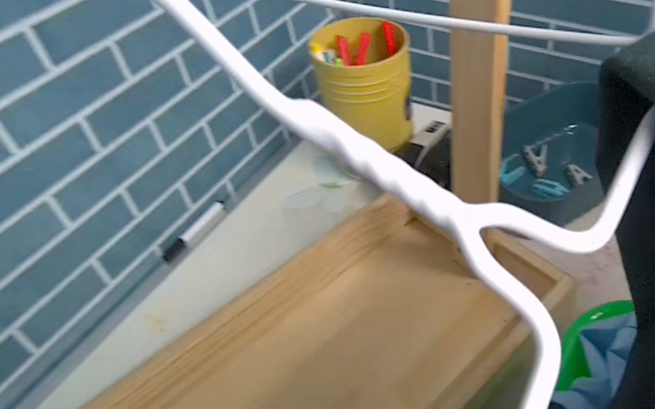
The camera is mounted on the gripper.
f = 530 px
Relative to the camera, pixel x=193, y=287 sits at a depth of 643 millimetres.
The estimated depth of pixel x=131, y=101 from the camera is 630 millimetres.
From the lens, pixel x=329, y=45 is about 697 millimetres away.
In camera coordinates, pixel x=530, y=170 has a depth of 664 millimetres.
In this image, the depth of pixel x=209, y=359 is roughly 544 millimetres.
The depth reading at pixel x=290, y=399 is 501 millimetres.
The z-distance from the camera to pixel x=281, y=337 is 553 millimetres.
